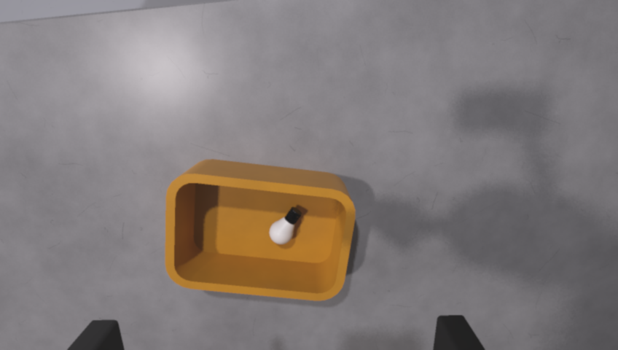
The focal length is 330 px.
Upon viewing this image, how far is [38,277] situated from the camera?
32.4 cm

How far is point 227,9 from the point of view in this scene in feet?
0.870

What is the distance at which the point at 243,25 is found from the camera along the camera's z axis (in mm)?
268

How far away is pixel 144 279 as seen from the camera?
0.327m

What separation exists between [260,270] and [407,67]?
0.727ft

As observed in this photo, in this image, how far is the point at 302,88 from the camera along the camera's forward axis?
0.926 feet

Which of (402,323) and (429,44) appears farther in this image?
(402,323)

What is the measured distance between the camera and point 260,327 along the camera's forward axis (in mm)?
344

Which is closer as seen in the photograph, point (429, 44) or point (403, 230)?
point (429, 44)

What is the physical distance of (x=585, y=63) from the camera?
0.281m

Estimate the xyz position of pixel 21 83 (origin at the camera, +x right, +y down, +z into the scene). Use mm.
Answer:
(-244, -78, 277)

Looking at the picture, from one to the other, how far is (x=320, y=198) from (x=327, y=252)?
0.185 ft

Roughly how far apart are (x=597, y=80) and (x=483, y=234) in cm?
16.7

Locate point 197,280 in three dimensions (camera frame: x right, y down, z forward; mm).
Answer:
(-93, 88, 272)

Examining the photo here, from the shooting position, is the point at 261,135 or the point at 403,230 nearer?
the point at 261,135

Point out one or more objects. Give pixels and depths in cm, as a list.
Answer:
- bin (241, 222): 31.0 cm
- bulb (285, 227): 29.2 cm

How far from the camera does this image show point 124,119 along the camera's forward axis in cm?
28.6

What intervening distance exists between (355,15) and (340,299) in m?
0.269
